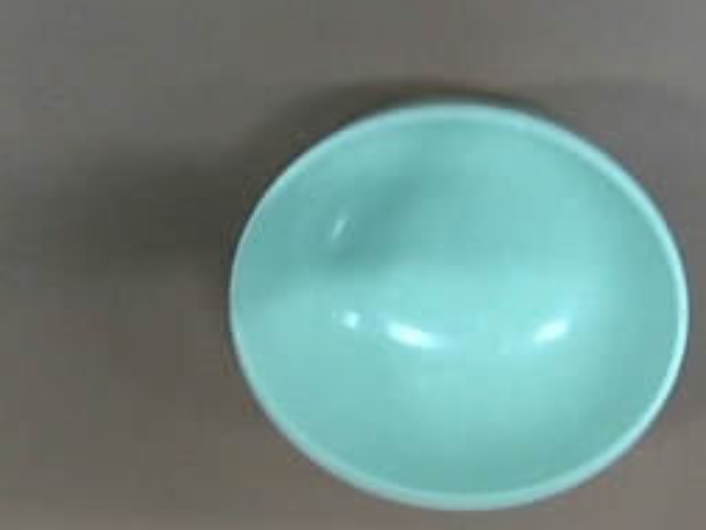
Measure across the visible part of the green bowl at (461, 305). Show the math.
Physical size ≈ 14.2 cm
Opposite edges: (230, 306), (687, 306)
Size in the image = 687 - 230 = 457 px
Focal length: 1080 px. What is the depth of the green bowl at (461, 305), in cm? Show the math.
Distance = focal length · physical size / size in the image = 1080 · 14.2 / 457 = 33.6 cm
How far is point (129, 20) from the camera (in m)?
0.34
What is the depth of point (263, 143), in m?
0.36
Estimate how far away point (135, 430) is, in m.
0.41
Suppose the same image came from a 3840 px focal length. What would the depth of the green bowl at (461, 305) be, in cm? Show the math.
Distance = focal length · physical size / size in the image = 3840 · 14.2 / 457 = 119.3 cm
